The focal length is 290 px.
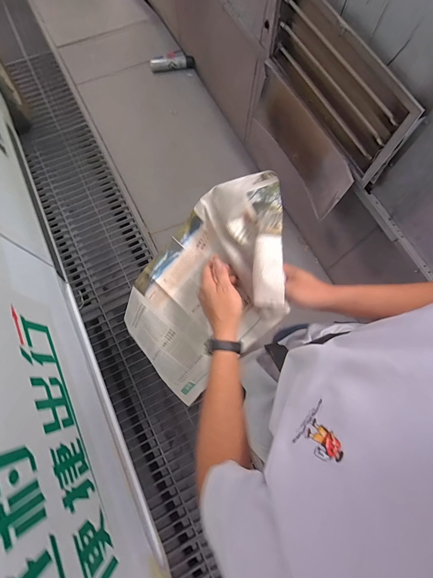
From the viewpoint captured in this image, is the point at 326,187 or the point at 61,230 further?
the point at 61,230

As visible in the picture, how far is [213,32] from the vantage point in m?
1.326

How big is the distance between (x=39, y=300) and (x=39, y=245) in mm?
238

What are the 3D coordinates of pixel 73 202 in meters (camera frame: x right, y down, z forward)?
(-0.766, -0.459, 1.524)

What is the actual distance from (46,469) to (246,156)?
1619mm

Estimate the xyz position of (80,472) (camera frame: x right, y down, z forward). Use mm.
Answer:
(-287, 387, 601)

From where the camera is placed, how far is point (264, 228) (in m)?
0.460

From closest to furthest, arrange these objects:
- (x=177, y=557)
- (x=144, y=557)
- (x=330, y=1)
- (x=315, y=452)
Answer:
1. (x=315, y=452)
2. (x=144, y=557)
3. (x=330, y=1)
4. (x=177, y=557)

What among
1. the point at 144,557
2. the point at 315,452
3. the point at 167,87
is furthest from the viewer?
the point at 167,87

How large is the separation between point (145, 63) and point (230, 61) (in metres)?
0.653

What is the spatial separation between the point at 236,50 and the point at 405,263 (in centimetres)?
113.3

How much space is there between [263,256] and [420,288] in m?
0.243

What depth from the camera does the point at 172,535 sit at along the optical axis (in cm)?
112.8

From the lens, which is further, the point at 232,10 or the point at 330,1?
the point at 232,10

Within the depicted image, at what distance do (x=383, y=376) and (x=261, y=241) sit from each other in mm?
270

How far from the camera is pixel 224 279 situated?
1.515 ft

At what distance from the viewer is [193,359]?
619 mm

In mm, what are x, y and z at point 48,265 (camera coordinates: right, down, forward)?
(-540, -74, 916)

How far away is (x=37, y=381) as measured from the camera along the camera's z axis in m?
0.605

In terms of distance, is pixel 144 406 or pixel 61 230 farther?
pixel 61 230

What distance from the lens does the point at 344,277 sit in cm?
123.8

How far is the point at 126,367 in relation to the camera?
4.256 feet

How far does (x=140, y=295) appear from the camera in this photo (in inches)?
23.89
